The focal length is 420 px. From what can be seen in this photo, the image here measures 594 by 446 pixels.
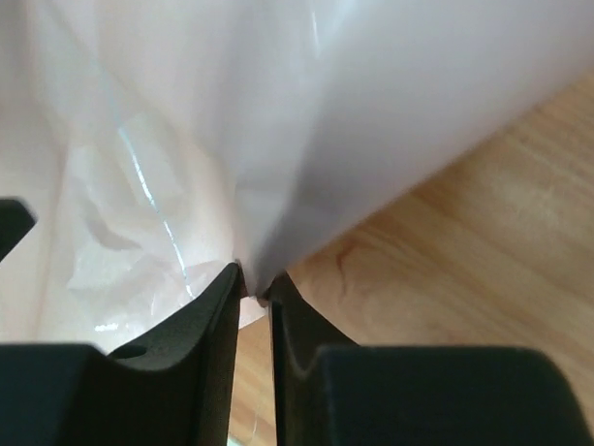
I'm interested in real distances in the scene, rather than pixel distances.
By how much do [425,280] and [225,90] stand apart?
0.10 m

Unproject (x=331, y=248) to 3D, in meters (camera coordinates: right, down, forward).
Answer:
(0.012, 0.009, 0.153)

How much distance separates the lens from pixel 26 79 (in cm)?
16.8

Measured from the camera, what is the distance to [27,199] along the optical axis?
7.22 inches

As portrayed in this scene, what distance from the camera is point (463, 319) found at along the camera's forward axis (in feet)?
0.47

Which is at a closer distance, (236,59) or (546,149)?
(546,149)

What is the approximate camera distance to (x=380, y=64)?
12.6 centimetres

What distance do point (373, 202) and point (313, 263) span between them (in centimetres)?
3.3

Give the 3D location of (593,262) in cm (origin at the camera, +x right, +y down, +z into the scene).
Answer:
(8.5, 1.1, 12.4)

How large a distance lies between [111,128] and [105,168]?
1.7cm

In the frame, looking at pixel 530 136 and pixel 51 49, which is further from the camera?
pixel 51 49

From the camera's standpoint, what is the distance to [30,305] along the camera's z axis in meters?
0.21

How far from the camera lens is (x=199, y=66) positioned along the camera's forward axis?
14.4 cm

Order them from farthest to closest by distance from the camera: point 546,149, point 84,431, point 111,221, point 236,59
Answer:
point 111,221
point 236,59
point 546,149
point 84,431

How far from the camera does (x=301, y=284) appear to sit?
0.16 metres

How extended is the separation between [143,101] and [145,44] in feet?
0.07

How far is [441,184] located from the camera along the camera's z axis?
5.19 inches

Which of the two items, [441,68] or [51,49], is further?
[51,49]

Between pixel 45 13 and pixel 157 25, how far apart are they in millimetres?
50

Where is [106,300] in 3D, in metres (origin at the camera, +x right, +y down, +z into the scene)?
(-0.089, 0.036, 0.188)

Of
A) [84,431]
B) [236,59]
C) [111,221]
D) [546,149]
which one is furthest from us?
[111,221]

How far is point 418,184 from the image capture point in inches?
5.30

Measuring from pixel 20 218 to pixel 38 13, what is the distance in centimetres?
8.4
